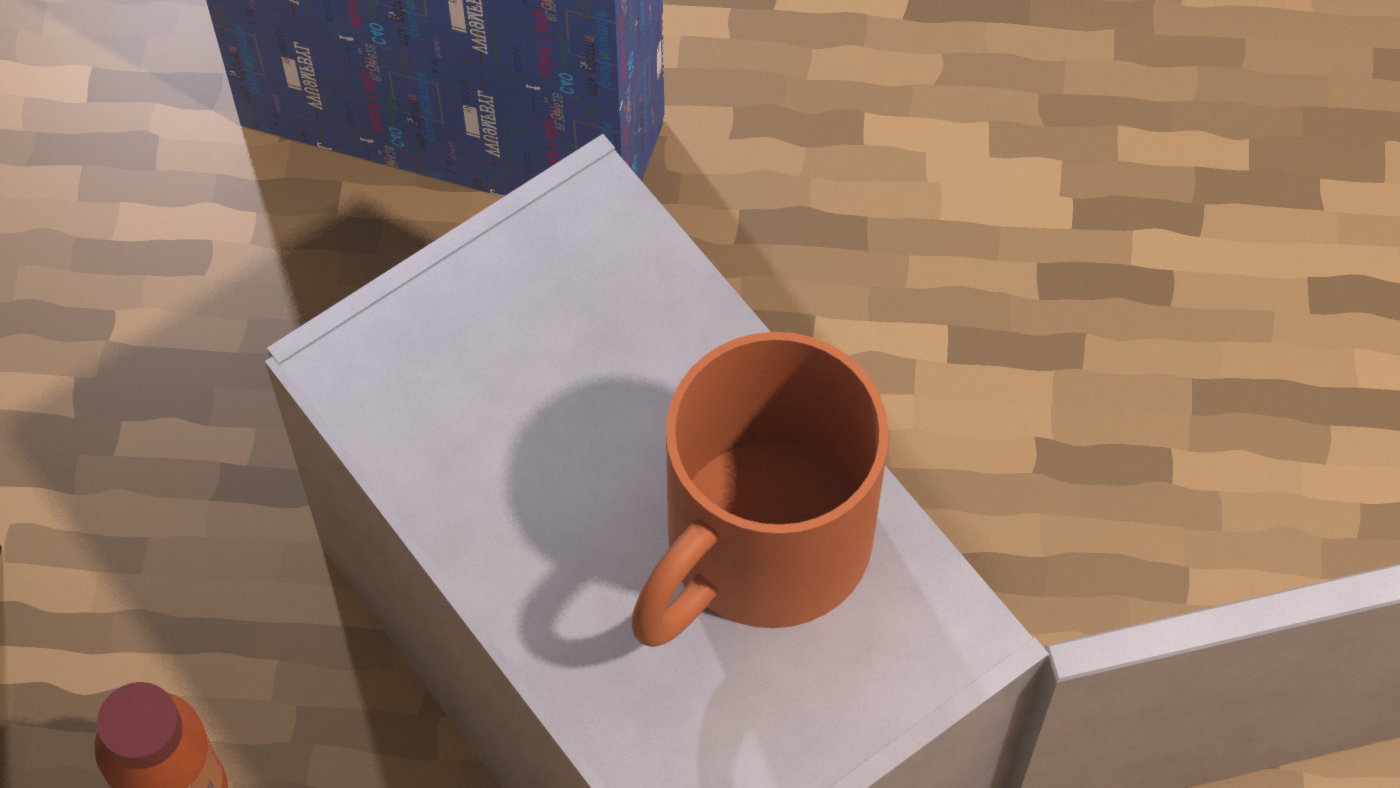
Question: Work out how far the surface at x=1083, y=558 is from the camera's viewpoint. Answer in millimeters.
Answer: 1175

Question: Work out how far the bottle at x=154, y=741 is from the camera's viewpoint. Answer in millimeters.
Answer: 1047

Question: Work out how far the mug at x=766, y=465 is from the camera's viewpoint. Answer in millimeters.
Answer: 996

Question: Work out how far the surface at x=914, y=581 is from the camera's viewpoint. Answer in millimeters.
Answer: 981

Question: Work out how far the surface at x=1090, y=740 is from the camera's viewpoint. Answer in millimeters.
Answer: 1037

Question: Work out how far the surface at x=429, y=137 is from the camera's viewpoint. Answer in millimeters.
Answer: 1222

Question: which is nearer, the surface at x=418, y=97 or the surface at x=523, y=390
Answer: surface at x=523, y=390

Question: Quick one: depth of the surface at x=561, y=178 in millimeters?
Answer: 1051

